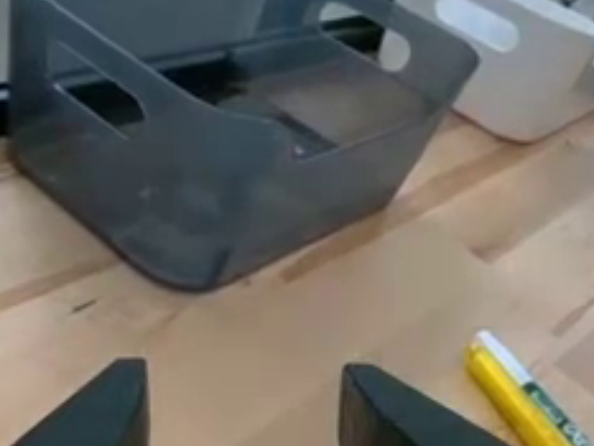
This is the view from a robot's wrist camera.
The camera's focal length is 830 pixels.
What distance separates the point at [200, 44] from the camera in m? Digits only.
=> 0.454
Pick the nearer of the point at [424, 243] and the point at [526, 368].
=> point at [526, 368]
At what distance from the camera does the point at [52, 294] appear in m? Digits only.
=> 0.296
Camera-to-point at [493, 245] range in m? Digits only.
=> 0.442
